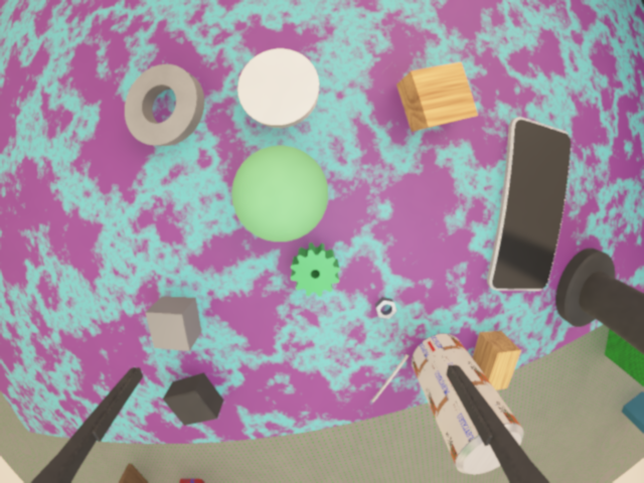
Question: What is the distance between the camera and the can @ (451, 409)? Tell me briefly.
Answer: Roughly 19.6 cm.

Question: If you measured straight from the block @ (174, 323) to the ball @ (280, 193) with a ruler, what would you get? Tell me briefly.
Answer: 14.6 cm or so.

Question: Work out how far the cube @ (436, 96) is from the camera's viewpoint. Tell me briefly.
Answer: I'd say 19.6 cm.

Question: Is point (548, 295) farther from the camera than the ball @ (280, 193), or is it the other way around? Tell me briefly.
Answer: Point (548, 295) is deeper.

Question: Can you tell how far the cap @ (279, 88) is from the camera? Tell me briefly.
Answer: Its depth is about 21.2 cm.

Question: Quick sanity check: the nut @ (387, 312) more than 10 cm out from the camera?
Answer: Yes.

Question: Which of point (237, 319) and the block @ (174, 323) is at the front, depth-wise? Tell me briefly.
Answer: The block @ (174, 323).

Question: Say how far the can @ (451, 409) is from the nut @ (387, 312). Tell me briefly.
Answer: approx 10.3 cm

